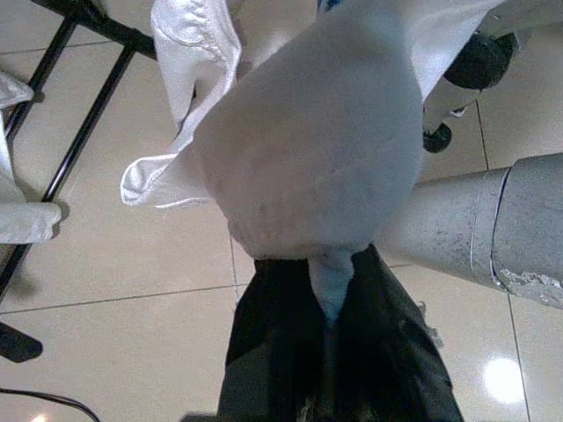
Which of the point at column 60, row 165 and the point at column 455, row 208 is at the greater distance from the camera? the point at column 60, row 165
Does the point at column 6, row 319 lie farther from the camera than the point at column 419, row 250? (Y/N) Y
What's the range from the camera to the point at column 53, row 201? 73.8cm
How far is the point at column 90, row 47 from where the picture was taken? 74.8cm
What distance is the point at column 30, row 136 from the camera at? 73.9cm
